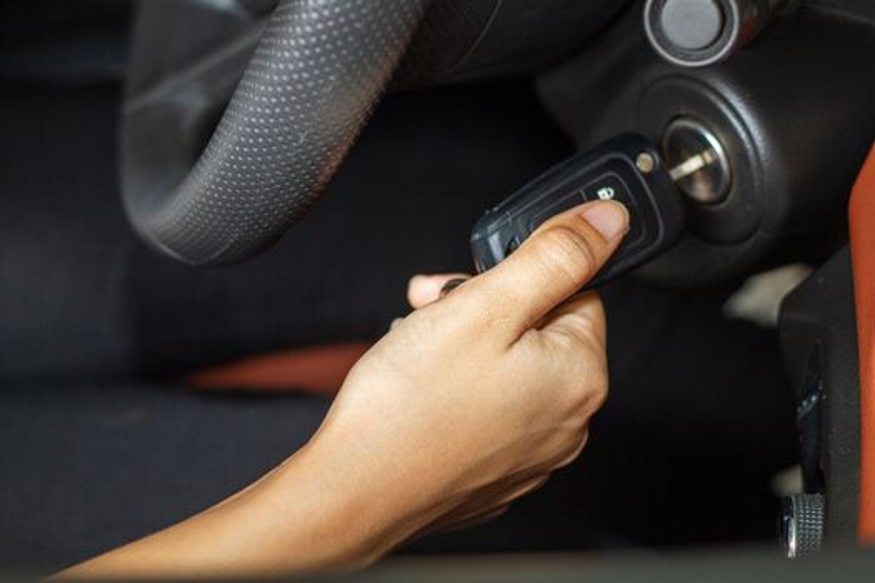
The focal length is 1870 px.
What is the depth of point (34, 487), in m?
0.69
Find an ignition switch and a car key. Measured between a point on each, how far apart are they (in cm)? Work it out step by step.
Ignition switch: pixel (697, 160), depth: about 64.7 cm
Car key: pixel (589, 184), depth: about 62.6 cm
Gap across the image: about 4.0 cm
Depth gap = 64.7 - 62.6 = 2.1 cm
Total distance = sqrt(gap across the image^2 + depth gap^2) = sqrt(4.0^2 + 2.1^2) = 4.5 cm
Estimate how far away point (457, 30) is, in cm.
59.5
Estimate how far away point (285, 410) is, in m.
0.71
